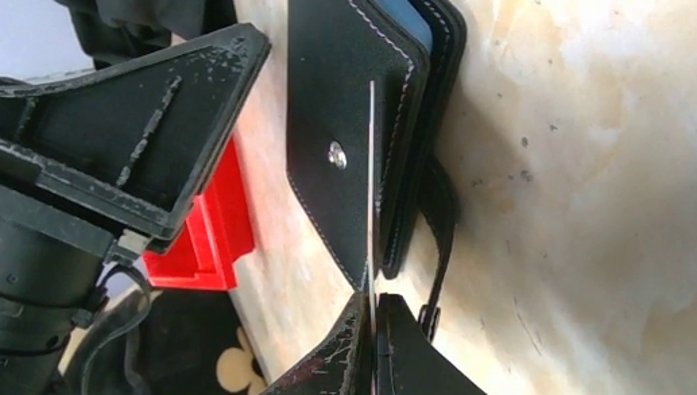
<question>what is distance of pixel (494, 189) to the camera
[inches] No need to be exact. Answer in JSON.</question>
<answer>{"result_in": 6}</answer>
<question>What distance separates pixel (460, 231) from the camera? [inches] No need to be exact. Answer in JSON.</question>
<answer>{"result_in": 6}</answer>
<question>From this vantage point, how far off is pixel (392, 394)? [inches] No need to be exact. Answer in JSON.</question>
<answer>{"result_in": 3}</answer>
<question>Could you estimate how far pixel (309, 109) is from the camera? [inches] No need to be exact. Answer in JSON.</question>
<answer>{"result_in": 7}</answer>
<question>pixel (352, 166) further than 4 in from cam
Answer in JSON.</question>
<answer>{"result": true}</answer>
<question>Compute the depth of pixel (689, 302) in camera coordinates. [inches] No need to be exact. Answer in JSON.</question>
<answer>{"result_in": 4}</answer>
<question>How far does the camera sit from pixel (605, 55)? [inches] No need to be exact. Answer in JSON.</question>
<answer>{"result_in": 4}</answer>
